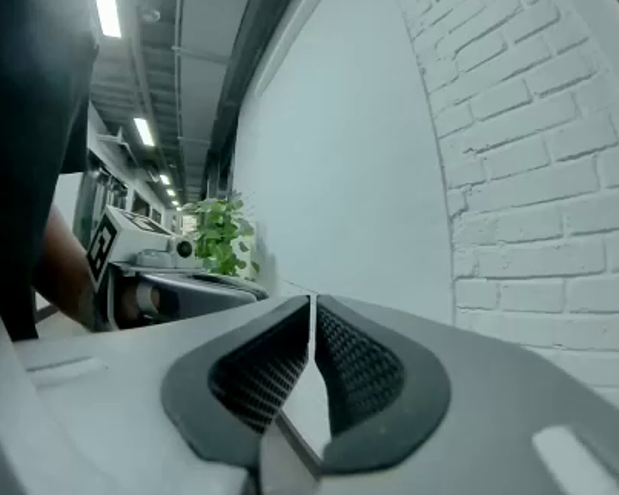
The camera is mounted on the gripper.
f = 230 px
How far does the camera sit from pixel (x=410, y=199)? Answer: Pixel (x=410, y=199) sits about 54.1 centimetres away.
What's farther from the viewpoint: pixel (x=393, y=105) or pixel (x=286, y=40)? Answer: My answer is pixel (x=286, y=40).
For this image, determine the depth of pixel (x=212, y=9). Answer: Roughly 117.8 centimetres from the viewpoint.
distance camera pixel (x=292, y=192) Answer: Depth: 122.7 centimetres.
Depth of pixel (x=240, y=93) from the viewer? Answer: 235.7 centimetres from the camera.
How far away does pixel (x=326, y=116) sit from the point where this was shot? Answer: I'd estimate 88.2 centimetres.
